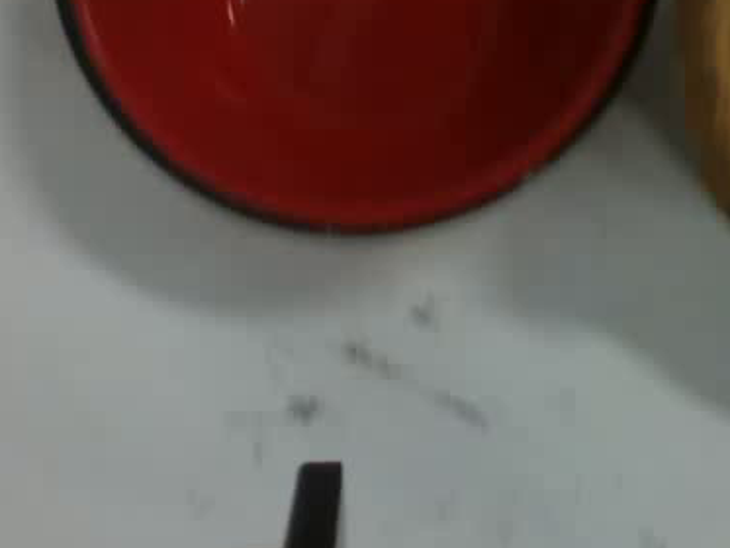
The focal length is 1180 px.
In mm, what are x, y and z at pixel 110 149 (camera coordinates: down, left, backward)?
(-35, 71, -336)

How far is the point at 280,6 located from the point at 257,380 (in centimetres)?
10.5

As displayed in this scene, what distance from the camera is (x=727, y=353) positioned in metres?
0.324

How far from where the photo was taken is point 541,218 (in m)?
0.329

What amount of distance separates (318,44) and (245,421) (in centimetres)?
10.8

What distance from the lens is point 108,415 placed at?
33.1 cm

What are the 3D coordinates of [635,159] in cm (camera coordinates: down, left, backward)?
(-3.2, -7.5, -32.9)

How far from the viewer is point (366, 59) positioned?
334 mm

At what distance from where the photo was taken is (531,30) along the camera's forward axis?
32.0 cm

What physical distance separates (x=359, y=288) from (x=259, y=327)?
30mm

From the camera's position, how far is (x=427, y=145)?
32.7 cm

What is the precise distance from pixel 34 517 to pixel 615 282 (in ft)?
0.566

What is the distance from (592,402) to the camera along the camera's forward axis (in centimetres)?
32.5

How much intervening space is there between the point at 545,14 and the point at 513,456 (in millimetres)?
121

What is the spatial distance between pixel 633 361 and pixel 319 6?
0.132m

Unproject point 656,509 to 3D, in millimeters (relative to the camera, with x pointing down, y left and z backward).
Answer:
(65, -80, -321)

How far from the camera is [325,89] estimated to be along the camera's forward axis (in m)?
0.333

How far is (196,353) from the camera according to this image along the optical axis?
331mm
